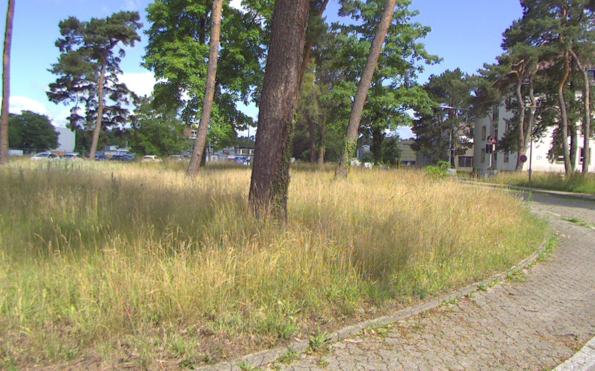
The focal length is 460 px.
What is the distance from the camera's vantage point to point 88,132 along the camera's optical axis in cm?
4165

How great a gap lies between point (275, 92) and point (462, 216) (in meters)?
3.86

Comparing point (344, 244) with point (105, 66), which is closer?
point (344, 244)

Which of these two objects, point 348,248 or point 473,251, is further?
point 473,251

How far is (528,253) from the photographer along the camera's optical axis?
727cm

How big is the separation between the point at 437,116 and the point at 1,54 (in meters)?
68.9

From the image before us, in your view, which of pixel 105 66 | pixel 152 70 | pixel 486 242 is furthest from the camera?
pixel 105 66

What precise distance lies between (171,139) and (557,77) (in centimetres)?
4470

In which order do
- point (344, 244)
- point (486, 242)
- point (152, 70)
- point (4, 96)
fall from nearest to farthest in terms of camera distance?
point (344, 244)
point (486, 242)
point (4, 96)
point (152, 70)

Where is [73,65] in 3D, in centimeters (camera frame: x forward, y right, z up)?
(3472, -1757, 902)

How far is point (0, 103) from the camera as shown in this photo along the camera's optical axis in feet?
89.5

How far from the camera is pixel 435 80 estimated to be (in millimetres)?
75380

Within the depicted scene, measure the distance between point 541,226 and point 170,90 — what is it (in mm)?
26283

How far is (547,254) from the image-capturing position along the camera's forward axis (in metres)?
7.52

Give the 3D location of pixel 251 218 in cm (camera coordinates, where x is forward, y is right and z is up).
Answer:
(646, -65, -44)

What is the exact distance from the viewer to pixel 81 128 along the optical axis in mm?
38641

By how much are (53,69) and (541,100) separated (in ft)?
147

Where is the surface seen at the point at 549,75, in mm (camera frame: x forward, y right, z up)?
(46372, 24936, 10576)

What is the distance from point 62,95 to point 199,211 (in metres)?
39.1

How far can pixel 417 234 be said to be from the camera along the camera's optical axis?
5951 millimetres

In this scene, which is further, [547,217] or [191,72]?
[191,72]

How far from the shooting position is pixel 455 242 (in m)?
6.35

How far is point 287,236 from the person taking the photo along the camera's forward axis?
5.34 meters
